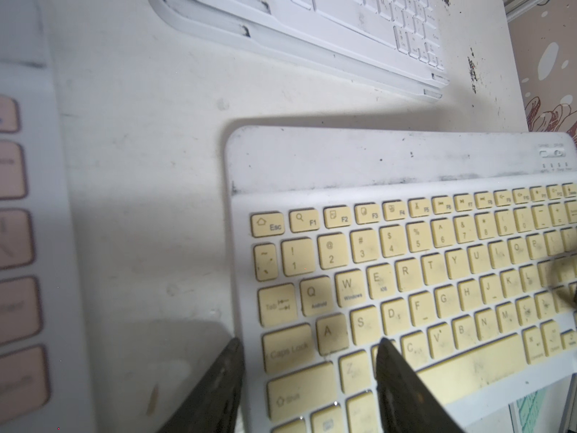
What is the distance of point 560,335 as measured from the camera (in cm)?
14.1

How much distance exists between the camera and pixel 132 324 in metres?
0.083

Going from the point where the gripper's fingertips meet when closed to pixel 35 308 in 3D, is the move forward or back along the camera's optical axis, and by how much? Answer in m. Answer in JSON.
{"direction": "back", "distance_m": 0.027}

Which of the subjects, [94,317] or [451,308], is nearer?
[94,317]

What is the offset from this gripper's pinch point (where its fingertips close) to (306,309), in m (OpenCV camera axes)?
(0.000, -0.013, 0.003)

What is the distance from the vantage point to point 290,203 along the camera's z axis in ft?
0.340

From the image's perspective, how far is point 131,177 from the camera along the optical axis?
8.7cm

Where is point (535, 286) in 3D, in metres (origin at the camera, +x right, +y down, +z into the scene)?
(0.154, 0.041, 0.139)

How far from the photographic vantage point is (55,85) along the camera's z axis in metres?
0.078

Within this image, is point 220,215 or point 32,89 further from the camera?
point 220,215

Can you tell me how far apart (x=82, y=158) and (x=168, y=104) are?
0.033 metres

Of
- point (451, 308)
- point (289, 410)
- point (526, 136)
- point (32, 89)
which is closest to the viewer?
point (32, 89)

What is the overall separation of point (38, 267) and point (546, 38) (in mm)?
810

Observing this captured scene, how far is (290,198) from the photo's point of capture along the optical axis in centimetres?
10.4

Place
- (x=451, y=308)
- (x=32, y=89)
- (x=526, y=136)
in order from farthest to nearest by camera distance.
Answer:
(x=526, y=136), (x=451, y=308), (x=32, y=89)

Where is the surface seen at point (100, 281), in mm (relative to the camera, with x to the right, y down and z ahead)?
(-57, 19, 80)

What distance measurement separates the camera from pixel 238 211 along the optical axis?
0.318ft

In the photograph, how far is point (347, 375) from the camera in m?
0.099

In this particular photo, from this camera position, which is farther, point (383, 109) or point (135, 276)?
point (383, 109)

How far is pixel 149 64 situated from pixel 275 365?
0.116 m

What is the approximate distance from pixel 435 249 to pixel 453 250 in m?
0.013

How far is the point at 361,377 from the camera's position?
100 millimetres

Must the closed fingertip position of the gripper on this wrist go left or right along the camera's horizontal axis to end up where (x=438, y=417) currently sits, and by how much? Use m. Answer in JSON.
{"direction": "right", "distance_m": 0.030}

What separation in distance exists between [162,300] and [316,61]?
0.134 m

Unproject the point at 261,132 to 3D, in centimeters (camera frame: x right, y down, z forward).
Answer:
(-1.1, -3.4, 10.4)

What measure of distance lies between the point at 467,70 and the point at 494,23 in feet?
0.822

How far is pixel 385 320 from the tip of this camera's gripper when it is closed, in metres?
0.039
